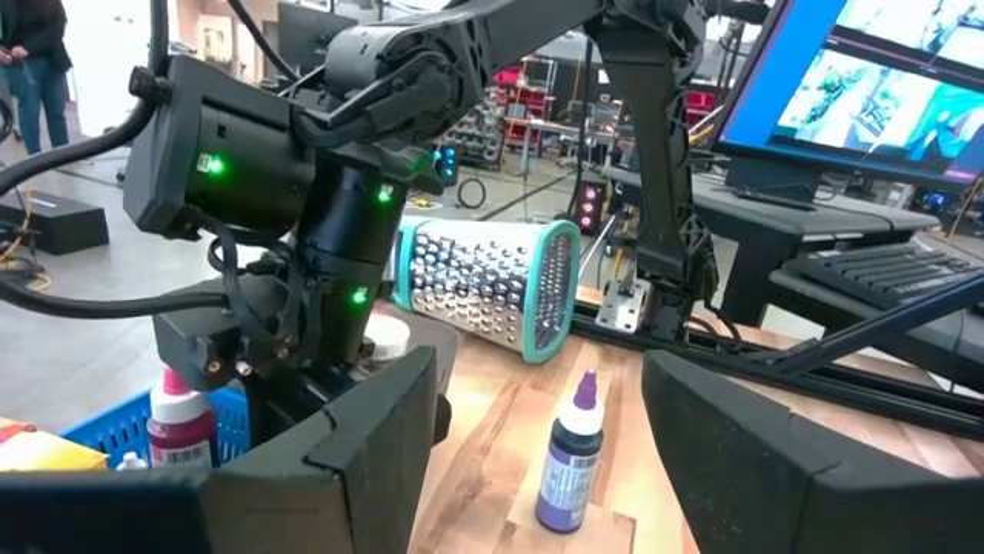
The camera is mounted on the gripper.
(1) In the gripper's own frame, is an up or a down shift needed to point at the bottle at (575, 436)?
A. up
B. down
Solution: B
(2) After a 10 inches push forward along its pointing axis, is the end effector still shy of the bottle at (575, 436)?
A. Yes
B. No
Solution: B
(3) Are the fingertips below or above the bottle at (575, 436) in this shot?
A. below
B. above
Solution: B
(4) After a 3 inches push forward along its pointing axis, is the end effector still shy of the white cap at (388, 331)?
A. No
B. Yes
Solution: B
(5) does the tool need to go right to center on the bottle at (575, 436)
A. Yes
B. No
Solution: A
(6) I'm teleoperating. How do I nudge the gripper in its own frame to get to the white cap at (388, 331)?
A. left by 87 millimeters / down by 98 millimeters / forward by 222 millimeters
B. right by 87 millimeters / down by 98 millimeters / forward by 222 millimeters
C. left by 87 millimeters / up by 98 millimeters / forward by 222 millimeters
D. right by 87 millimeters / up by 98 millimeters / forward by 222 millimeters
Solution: A
